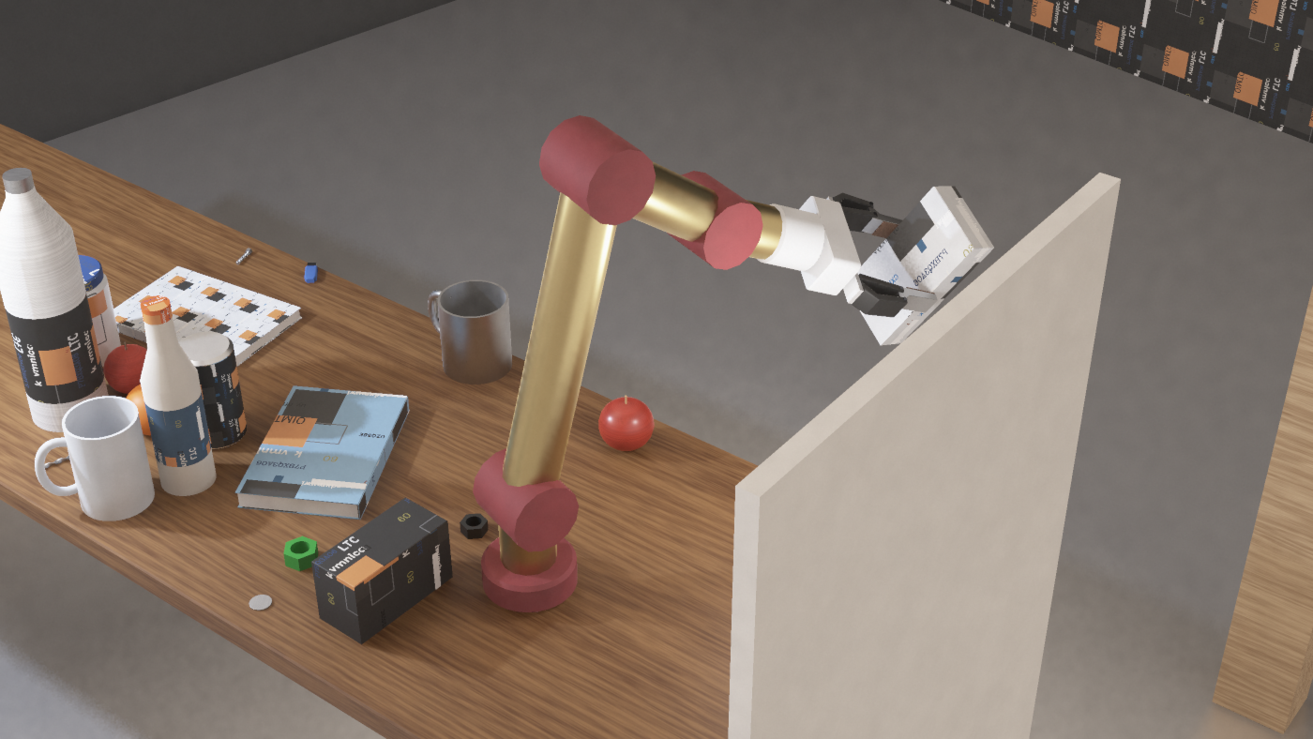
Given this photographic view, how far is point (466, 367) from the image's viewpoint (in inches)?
84.13

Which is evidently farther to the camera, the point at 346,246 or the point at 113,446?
the point at 346,246

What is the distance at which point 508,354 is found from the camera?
2160 millimetres

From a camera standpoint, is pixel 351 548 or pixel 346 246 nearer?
pixel 351 548

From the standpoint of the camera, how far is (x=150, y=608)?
305.7 cm

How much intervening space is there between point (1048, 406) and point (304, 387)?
900 millimetres

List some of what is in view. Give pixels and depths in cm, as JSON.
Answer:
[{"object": "book", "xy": [324, 453], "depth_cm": 200.6}, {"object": "box", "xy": [383, 570], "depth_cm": 176.9}]

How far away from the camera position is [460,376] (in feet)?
7.046

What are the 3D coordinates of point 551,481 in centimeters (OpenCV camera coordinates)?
(-10.2, 10.9, 176.7)

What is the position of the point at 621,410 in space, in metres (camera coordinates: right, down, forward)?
(-0.039, 0.045, 2.012)

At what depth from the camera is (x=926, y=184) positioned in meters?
4.256

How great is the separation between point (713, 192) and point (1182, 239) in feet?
8.221

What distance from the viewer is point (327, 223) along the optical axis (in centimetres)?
411.1

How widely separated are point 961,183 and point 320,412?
2.500m

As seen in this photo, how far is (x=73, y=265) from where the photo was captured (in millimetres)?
1987

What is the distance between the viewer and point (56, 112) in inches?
174.24

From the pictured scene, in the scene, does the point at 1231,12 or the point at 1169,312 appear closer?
the point at 1169,312

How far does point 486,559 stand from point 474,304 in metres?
0.440
